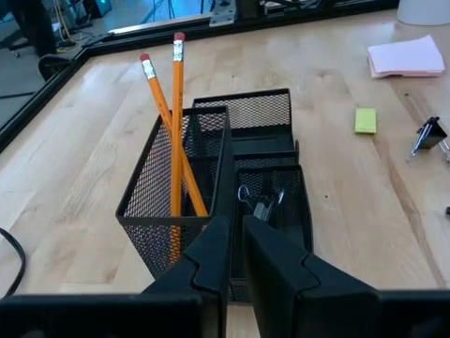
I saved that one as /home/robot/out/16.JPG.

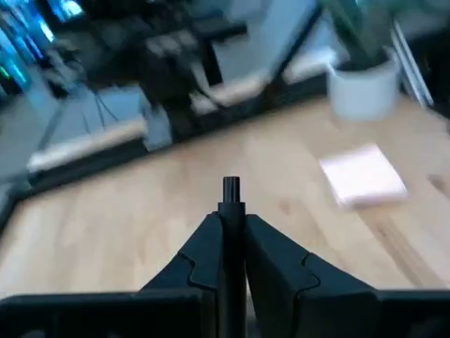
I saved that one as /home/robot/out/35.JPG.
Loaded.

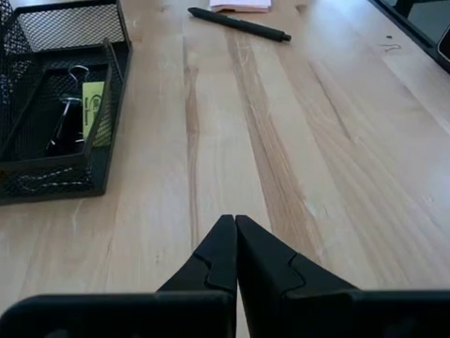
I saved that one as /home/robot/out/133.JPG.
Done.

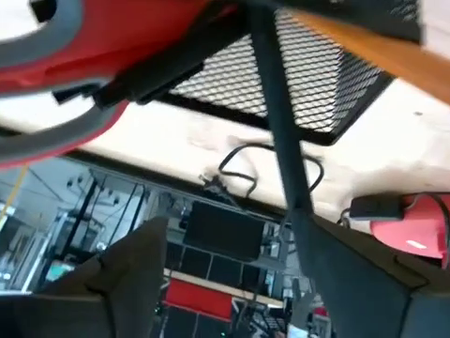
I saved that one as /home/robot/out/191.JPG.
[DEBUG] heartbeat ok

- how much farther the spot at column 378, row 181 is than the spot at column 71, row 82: 250 millimeters
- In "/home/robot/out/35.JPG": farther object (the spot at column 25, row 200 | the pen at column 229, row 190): The spot at column 25, row 200
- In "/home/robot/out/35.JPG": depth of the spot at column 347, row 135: 469 millimeters
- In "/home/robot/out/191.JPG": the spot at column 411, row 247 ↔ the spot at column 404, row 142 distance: 199 millimeters
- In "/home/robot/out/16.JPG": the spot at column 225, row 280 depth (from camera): 69 millimeters
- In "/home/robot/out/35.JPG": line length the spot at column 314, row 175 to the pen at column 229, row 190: 333 millimeters
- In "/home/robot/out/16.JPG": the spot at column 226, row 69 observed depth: 498 millimeters
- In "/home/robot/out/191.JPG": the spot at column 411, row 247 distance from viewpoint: 396 millimeters
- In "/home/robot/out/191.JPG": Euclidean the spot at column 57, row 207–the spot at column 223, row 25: 4282 millimeters
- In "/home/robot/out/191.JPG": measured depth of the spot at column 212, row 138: 333 millimeters
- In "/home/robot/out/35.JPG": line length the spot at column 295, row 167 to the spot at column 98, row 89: 282 millimeters
